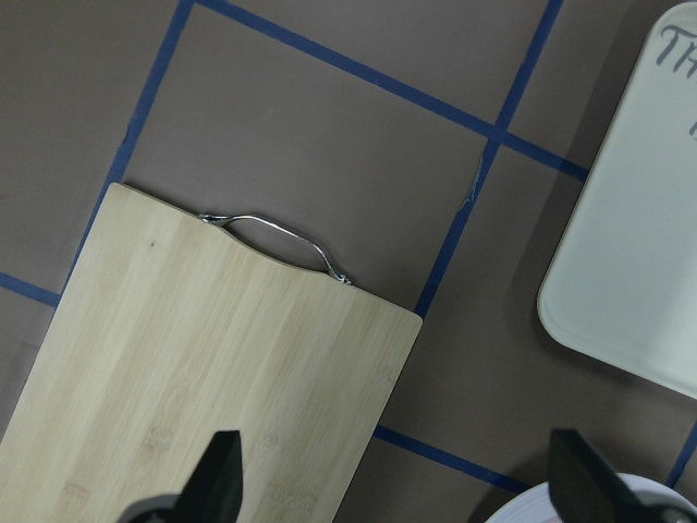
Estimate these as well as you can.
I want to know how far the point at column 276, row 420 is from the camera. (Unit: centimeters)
36.7 cm
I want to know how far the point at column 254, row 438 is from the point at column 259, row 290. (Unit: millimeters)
108 mm
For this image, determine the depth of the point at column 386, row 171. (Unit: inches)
14.6 in
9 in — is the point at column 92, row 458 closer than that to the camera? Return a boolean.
false
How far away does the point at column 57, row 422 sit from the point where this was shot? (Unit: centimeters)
35.8 cm
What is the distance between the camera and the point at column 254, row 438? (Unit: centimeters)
36.7 cm
